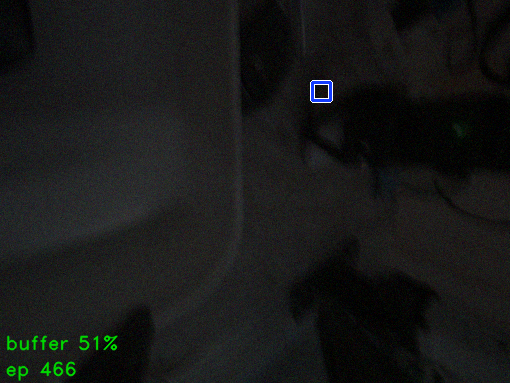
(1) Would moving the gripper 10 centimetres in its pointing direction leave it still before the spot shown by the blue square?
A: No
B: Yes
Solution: B
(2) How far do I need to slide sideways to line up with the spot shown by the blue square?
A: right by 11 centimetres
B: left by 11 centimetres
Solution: A
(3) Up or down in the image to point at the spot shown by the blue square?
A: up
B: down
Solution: A
